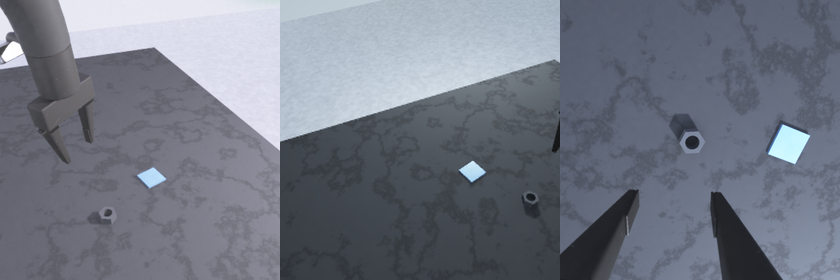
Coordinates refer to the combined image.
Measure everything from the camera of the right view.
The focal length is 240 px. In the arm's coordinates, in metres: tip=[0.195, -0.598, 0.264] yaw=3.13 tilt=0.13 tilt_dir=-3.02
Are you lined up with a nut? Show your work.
Nut: pixel (695, 147)
Spot straight below the gripper: (667, 129)
Error right in the picture ≈ 0.040 m
Error up in the picture ≈ -0.023 m
Picture right, in the arm's axes = (cos(yaw), sin(yaw)) = (cos(3.13), sin(3.13)) = (-1.000, 0.012)
Picture up, in the arm's axes = (-sin(yaw), cos(yaw)) = (-0.012, -1.000)
Move = error right · picture right + error up · picture up = 0.040 · (-1.000, 0.012) + (-0.023) · (-0.012, -1.000) = (-0.040, 0.023) m
New position = tip + move = (0.195, -0.598) + (-0.040, 0.023) = (0.155, -0.575) m
Distance to move = √((-0.040)² + 0.023²) = 0.046 m
Lined up (within 0.02 m)? 0.046 ≥ 0.02, so no
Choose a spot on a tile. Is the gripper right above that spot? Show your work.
Tile: pixel (788, 143)
Spot straight below the gripper: (667, 129)
Error right in the picture ≈ 0.186 m
Error up in the picture ≈ -0.021 m
Picture right, in the arm's axes = (cos(yaw), sin(yaw)) = (cos(3.13), sin(3.13)) = (-1.000, 0.012)
Picture up, in the arm's axes = (-sin(yaw), cos(yaw)) = (-0.012, -1.000)
Move = error right · picture right + error up · picture up = 0.186 · (-1.000, 0.012) + (-0.021) · (-0.012, -1.000) = (-0.186, 0.023) m
New position = tip + move = (0.195, -0.598) + (-0.186, 0.023) = (0.009, -0.575) m
Distance to move = √((-0.186)² + 0.023²) = 0.187 m
Lined up (within 0.02 m)? 0.187 ≥ 0.02, so no
